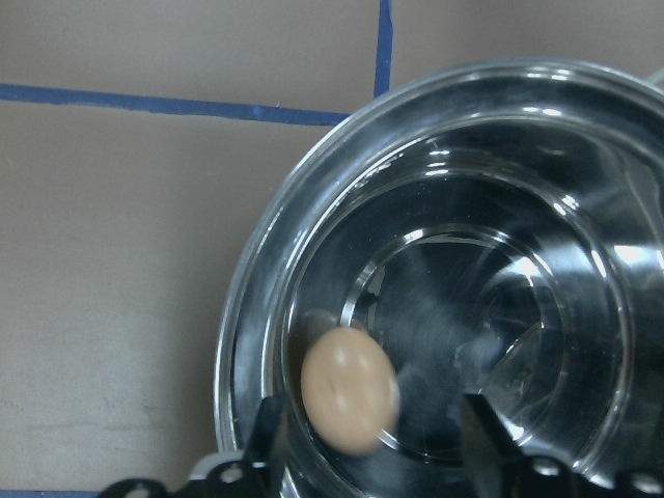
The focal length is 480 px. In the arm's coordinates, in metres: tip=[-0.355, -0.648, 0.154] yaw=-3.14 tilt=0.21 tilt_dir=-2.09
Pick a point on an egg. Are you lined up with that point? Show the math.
Egg: pixel (360, 407)
Going straight down, the gripper lands at: (341, 376)
Gap right in the image ≈ 0.010 m
Gap up in the image ≈ -0.016 m
Image right, in the arm's axes = (cos(yaw), sin(yaw)) = (cos(-3.14), sin(-3.14)) = (-1.000, -0.002)
Image up, in the arm's axes = (-sin(yaw), cos(yaw)) = (0.002, -1.000)
Move = gap right * image right + gap up * image up = 0.010 * (-1.000, -0.002) + (-0.016) * (0.002, -1.000) = (-0.010, 0.016) m
Target = tip + move = (-0.355, -0.648) + (-0.010, 0.016) = (-0.365, -0.632) m
Length of the move = sqrt((-0.010)^2 + 0.016^2) = 0.019 m
Lined up (within 0.02 m)? 0.019 < 0.02, so yes
